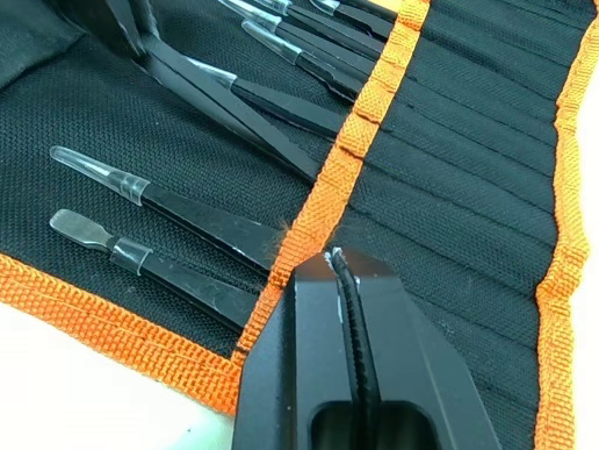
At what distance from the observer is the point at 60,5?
12.2 cm

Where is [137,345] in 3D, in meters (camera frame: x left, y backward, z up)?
(0.034, -0.093, -0.025)

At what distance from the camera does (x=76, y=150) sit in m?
0.114

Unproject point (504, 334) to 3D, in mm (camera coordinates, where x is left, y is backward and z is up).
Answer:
(-51, -114, -27)

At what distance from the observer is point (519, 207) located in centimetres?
13.7

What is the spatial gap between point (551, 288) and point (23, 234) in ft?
0.432

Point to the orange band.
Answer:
(365,115)

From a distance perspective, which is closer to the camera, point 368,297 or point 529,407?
point 368,297

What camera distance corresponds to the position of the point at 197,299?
0.100 metres

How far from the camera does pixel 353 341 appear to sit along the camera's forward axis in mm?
66

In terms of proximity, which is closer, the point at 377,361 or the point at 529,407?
the point at 377,361

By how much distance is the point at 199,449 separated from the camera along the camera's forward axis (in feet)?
0.290

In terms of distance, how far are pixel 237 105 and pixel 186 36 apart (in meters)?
0.036

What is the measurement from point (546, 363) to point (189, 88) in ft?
0.382

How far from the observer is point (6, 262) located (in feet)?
0.313

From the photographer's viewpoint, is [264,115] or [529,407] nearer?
[529,407]

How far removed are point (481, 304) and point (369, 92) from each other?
73 millimetres

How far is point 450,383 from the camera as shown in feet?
0.201
